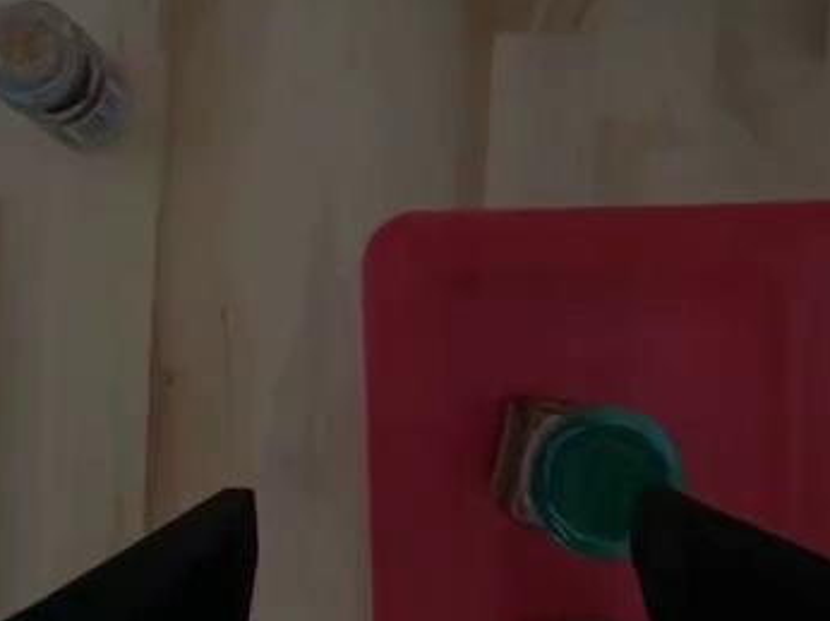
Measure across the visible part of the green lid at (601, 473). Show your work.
Physical size ~ 4.4 cm
Edge pixels: (555, 539), (642, 418)
Apparent size = sqrt((642 - 555)**2 + (539 - 418)**2) = 149 px
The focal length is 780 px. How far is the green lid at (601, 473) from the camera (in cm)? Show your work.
Depth = focal length * physical size / apparent size = 780 * 4.4 / 149 = 23.0 cm
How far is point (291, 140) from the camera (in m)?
0.335
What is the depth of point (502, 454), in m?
0.302
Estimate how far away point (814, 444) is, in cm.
32.6
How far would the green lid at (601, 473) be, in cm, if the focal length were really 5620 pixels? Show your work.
Depth = focal length * physical size / apparent size = 5620 * 4.4 / 149 = 166.0 cm
